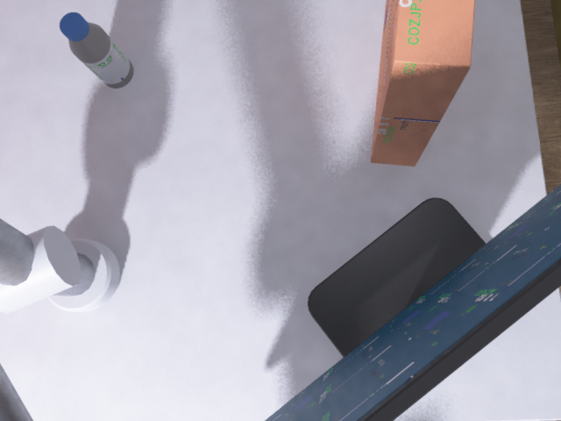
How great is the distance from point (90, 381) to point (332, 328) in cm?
31.2

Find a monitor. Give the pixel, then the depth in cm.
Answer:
[433,318], 36.4 cm

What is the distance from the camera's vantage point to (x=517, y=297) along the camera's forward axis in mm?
245

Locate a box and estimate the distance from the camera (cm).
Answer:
(419,74), 41.8 cm

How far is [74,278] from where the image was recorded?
1.887 feet

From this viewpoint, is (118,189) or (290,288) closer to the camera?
(290,288)

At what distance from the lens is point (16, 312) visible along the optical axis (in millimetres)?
701

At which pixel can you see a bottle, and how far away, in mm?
(96, 51), 649 mm

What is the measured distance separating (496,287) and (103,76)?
1.898 feet

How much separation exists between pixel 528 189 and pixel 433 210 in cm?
12.0

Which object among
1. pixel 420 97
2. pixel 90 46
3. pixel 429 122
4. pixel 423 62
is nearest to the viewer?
pixel 423 62

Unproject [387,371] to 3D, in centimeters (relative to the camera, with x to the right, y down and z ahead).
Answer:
(6.1, 9.3, 31.0)

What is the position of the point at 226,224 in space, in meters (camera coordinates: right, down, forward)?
(-0.070, 0.019, 0.693)

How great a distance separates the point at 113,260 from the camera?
2.240 feet

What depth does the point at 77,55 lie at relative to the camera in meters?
0.653

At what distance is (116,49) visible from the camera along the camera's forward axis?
2.247 ft

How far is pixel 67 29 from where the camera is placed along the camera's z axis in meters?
0.618

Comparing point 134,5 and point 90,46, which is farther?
point 134,5

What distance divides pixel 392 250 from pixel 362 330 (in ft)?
0.337

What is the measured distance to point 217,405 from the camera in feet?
2.148
